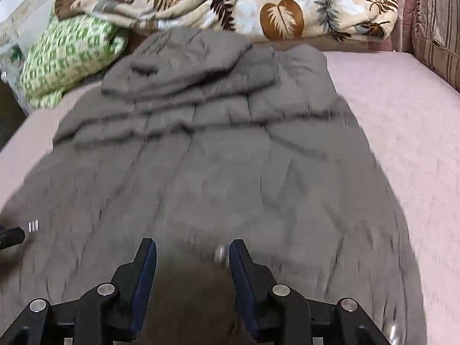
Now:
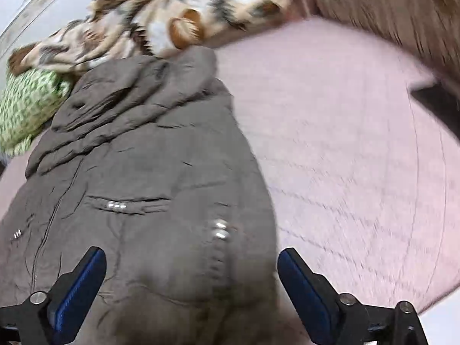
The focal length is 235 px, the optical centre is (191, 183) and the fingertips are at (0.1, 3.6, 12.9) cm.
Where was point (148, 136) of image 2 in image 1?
[255, 145]
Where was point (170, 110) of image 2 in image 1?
[287, 119]
